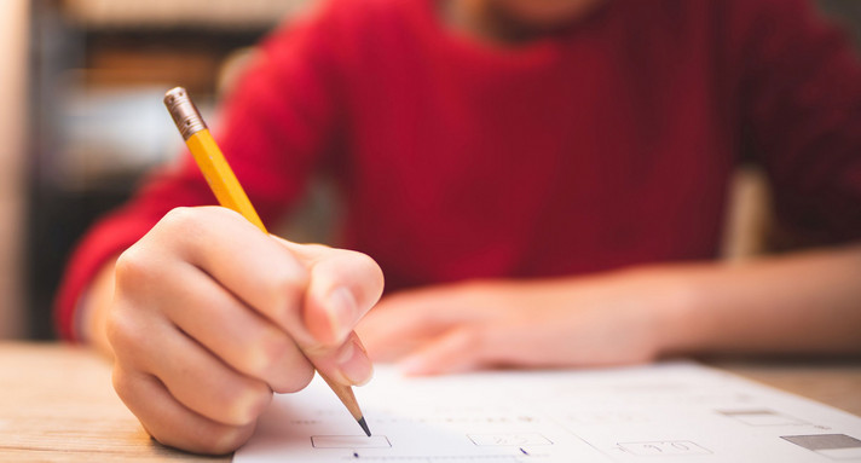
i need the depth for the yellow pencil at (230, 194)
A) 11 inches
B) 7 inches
A)
